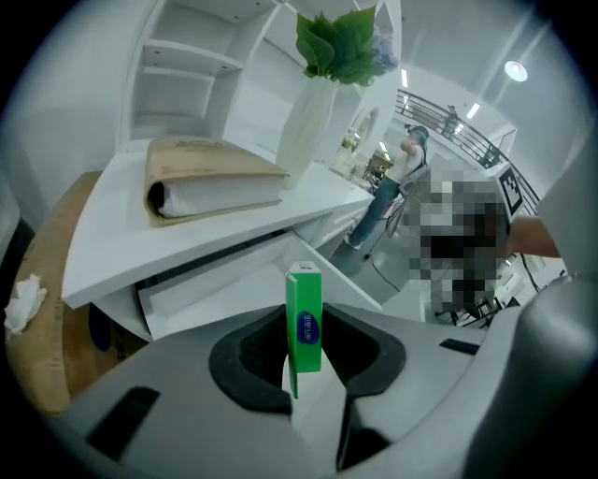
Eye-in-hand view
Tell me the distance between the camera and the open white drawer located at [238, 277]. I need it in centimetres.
Approximately 28.7 cm.

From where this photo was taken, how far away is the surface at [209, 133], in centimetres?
Approximately 36.3 cm.

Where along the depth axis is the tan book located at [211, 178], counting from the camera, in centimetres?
Approximately 11.0 cm.

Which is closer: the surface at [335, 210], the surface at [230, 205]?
The surface at [230, 205].

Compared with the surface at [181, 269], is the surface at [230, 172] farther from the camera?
No.

